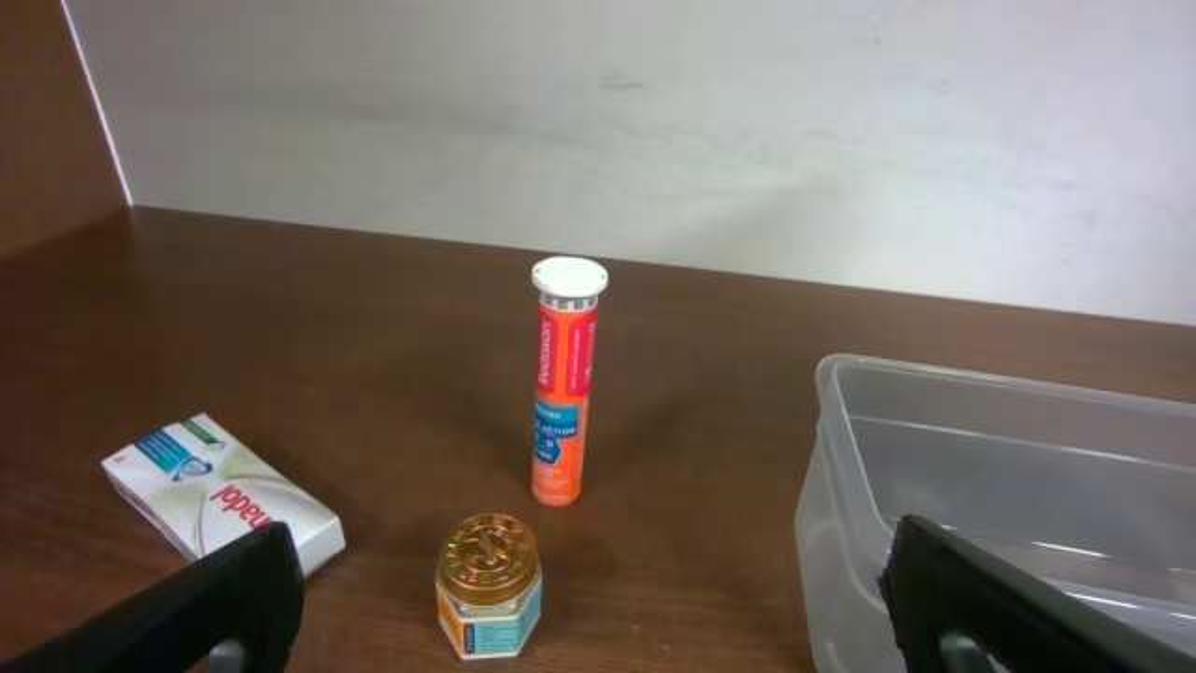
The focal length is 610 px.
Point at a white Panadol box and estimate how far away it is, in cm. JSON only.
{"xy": [189, 475], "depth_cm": 29.3}
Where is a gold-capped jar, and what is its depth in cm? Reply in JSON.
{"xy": [488, 563], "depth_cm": 23.8}
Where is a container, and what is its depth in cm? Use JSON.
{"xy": [567, 277], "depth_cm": 27.7}
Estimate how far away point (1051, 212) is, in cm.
56.9
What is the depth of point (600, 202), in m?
0.609
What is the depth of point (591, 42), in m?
0.539
